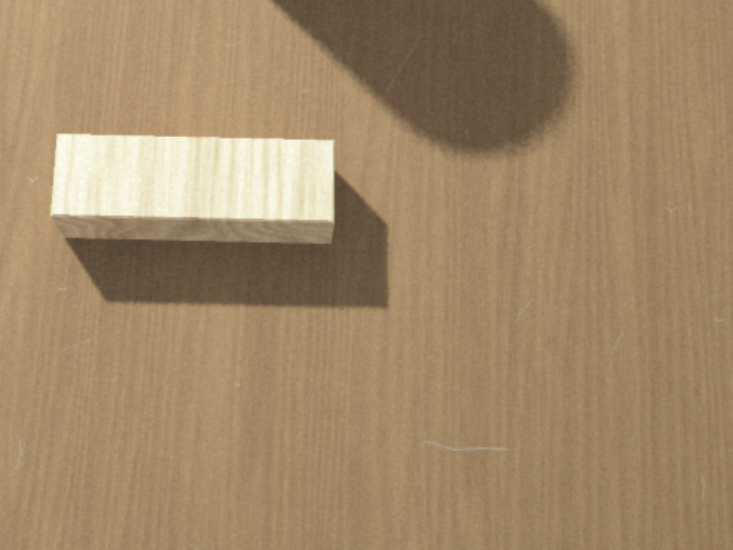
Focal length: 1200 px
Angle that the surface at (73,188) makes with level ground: 0°
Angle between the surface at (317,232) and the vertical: 0°
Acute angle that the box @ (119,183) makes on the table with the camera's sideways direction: 0°
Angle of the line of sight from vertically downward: 14°
